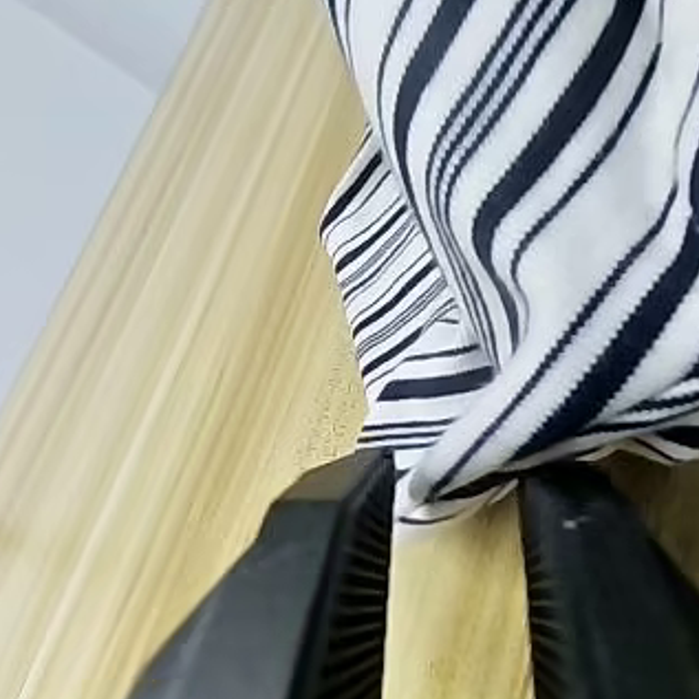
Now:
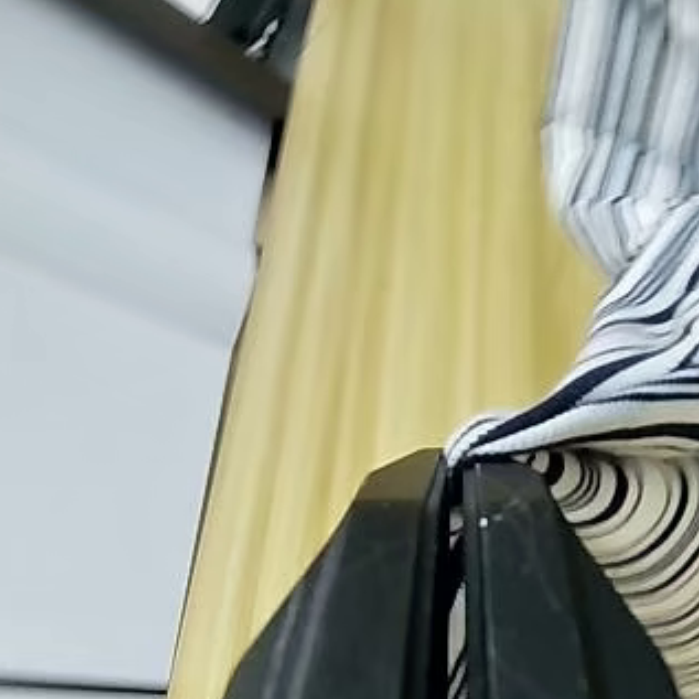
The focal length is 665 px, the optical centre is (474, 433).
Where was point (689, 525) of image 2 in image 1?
moved
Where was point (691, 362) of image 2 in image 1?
moved
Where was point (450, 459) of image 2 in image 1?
on the gripper
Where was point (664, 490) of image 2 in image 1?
moved
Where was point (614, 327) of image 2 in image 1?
moved
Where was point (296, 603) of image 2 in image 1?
on the gripper
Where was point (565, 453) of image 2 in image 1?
on the gripper
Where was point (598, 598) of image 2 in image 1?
on the gripper
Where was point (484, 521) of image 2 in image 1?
on the gripper
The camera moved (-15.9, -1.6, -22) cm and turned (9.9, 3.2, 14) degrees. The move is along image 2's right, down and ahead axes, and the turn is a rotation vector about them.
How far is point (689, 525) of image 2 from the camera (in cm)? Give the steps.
In image 1: it moved, so can't triangulate
Estimated depth ≈ 11.2 cm
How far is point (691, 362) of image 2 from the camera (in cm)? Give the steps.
In image 1: it moved, so can't triangulate
Estimated depth ≈ 10.4 cm
